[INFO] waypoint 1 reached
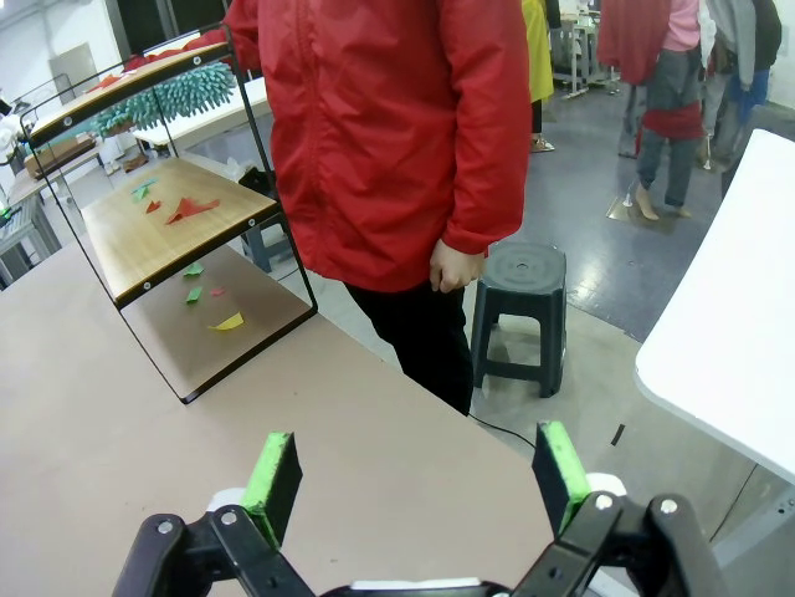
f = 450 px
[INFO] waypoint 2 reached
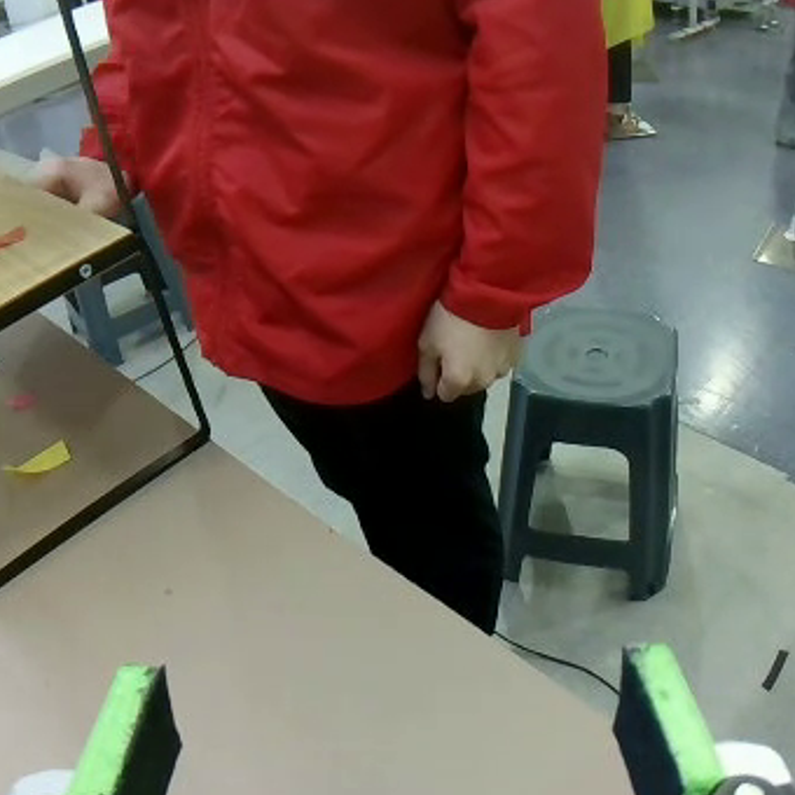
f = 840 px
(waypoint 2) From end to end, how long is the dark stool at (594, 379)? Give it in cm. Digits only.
44.1
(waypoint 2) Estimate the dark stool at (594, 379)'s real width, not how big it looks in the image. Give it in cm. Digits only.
28.8
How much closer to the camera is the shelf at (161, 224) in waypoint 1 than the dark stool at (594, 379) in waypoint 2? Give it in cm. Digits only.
78.5
